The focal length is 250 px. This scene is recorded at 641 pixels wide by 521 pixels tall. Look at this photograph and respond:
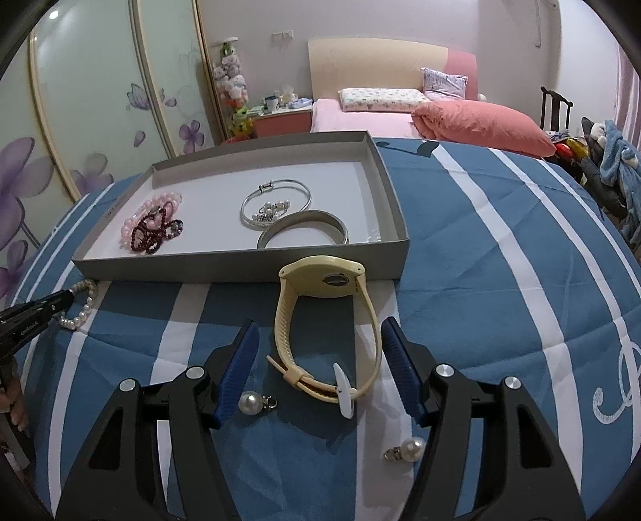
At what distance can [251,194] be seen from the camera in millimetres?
245

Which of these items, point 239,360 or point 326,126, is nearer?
point 239,360

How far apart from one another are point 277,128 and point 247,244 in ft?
5.961

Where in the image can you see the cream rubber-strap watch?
(325, 321)

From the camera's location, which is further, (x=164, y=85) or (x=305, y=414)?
(x=164, y=85)

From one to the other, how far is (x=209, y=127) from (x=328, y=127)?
1.162m

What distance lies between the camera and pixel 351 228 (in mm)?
197

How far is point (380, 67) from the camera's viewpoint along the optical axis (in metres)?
1.500

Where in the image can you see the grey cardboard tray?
(240, 265)

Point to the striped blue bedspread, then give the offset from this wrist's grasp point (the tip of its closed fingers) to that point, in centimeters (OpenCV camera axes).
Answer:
(501, 281), offset (13.4, -2.1, 1.9)

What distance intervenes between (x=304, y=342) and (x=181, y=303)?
9.8 centimetres

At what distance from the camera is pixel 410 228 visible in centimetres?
19.4

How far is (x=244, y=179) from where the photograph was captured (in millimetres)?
278

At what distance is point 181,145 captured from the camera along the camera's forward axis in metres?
1.380

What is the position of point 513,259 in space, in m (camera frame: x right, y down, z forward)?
(0.160, 0.000, 0.160)

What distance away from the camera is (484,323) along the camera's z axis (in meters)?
0.129

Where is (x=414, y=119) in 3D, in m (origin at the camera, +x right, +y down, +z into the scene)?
(0.553, -0.830, 1.214)

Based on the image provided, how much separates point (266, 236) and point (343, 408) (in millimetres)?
139

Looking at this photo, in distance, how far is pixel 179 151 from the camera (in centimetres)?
136.0

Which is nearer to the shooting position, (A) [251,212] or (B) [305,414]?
(B) [305,414]
